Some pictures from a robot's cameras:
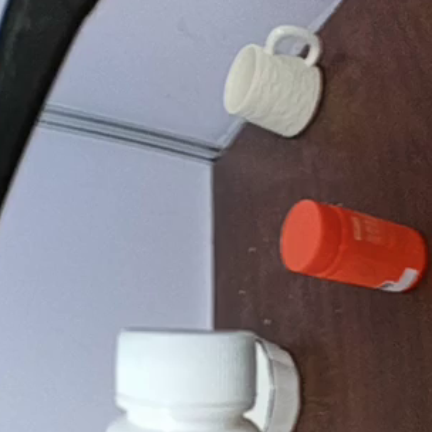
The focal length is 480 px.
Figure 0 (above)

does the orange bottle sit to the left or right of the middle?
right
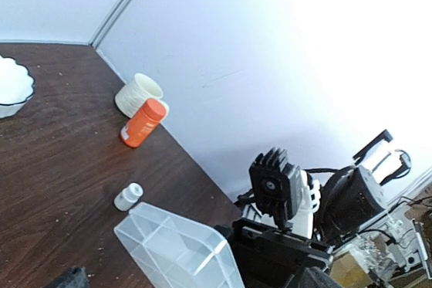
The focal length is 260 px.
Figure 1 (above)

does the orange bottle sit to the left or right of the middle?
left
